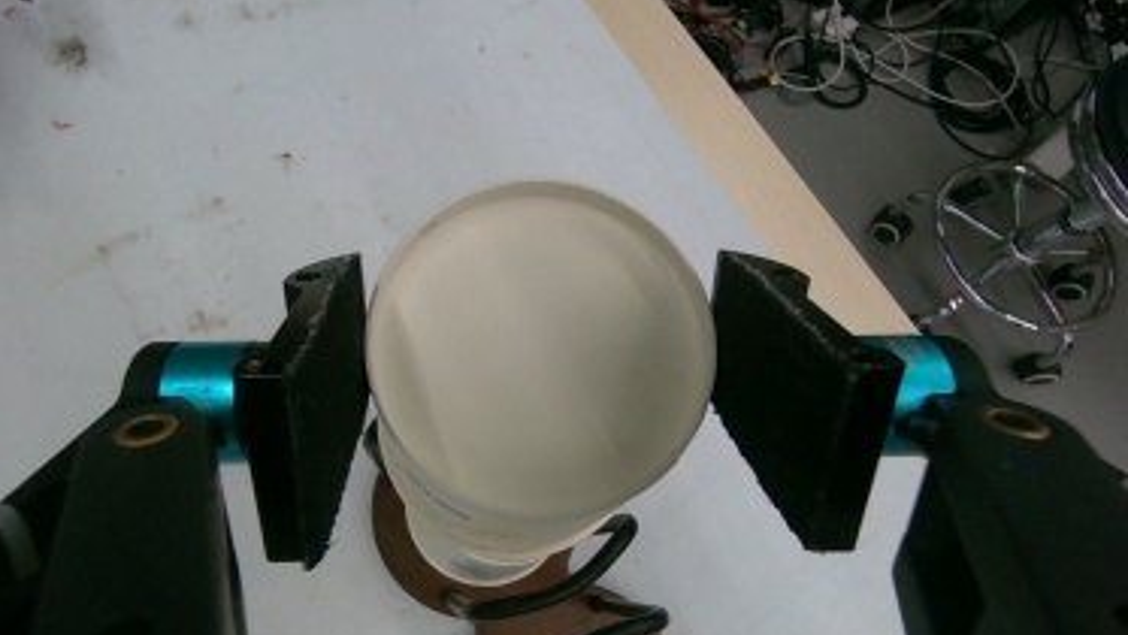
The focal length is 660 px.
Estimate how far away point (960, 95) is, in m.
1.37
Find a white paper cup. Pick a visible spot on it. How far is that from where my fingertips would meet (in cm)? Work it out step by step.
Where the fingertips would meet: at (538, 376), depth ≈ 11.2 cm
White paper cup: at (542, 325), depth ≈ 10.4 cm
Ahead = object depth - fingertip depth = 10.4 - 11.2 = -0.8 cm
Right of the fingertips ≈ 0.0 cm
Down from the fingertips ≈ -0.9 cm
Straight-line distance = √(ahead² + right² + down²) = √((-0.8)² + 0.0² + (-0.9)²) = 1.2 cm
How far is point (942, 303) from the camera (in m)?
1.21
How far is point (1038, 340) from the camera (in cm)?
121.2
